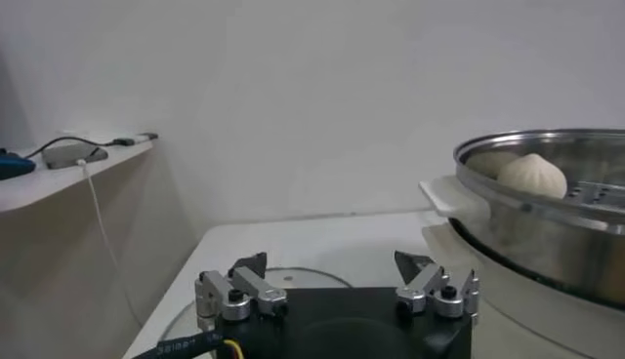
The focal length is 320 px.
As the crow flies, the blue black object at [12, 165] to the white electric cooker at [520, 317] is twenty-six inches.
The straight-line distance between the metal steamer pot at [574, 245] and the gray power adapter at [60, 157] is twenty-six inches.
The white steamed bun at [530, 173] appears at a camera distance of sixteen inches.
